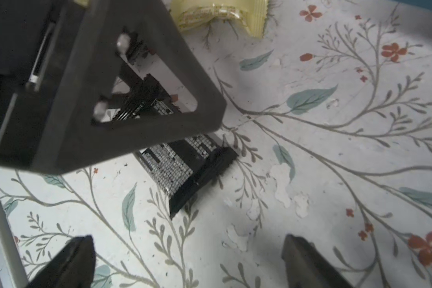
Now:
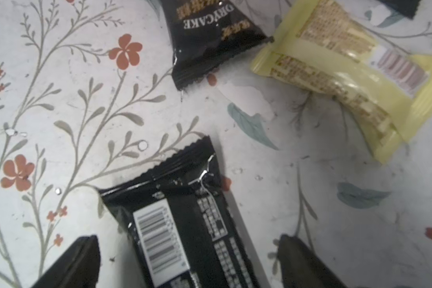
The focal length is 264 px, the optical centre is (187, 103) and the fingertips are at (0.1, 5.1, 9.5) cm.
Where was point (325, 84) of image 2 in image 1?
[201, 13]
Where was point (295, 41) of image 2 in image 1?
[182, 3]
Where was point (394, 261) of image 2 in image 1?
[285, 84]
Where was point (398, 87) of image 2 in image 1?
out of view
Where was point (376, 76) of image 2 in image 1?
out of view
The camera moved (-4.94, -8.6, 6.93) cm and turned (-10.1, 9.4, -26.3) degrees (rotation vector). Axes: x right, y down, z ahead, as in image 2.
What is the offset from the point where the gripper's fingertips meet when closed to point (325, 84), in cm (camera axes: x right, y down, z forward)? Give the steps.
In image 1: (201, 13)
Lens distortion: small
With the camera's turn undone = (201, 13) rotated by (10.1, -9.4, 26.3) degrees = (211, -33)
Parallax in y = -33 - 84 = -117 px
Pixels from centre = -33 - 103 = -136 px
Depth = (focal length * move down - pixels from centre * move ahead) / parallax = (264 * (-8.6) - (-136) * 6.93) / (-117) = (-2270.4 - (-942.48)) / (-117) = -1327.92 / (-117) = 11.3 cm
Right of the camera = (x - centre x) * depth / focal length = (325 - 187) * 11.3 / 264 = 5.9 cm
Down from the camera = (y - centre y) * depth / focal length = (84 - 103) * 11.3 / 264 = -0.8 cm
From the fingertips = (right, down, depth) - fingertips = (5.9, -0.8, 11.3) - (0.1, 5.1, 9.5) = (5.8, -5.9, 1.8) cm
Between the fingers? no
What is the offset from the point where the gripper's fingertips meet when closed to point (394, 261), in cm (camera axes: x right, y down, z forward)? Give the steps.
In image 1: (285, 84)
Lens distortion: small
With the camera's turn undone = (285, 84) rotated by (10.1, -9.4, 26.3) degrees = (249, 75)
Parallax in y = 75 - 261 = -186 px
Pixels from centre = 75 - 103 = -28 px
Depth = (focal length * move down - pixels from centre * move ahead) / parallax = (264 * (-8.6) - (-28) * 6.93) / (-186) = (-2270.4 - (-194.04)) / (-186) = -2076.36 / (-186) = 11.2 cm
Right of the camera: about 8.8 cm
Down from the camera: about 6.3 cm
From the fingertips = (right, down, depth) - fingertips = (8.8, 6.3, 11.2) - (0.1, 5.1, 9.5) = (8.7, 1.2, 1.7) cm
Between the fingers? no
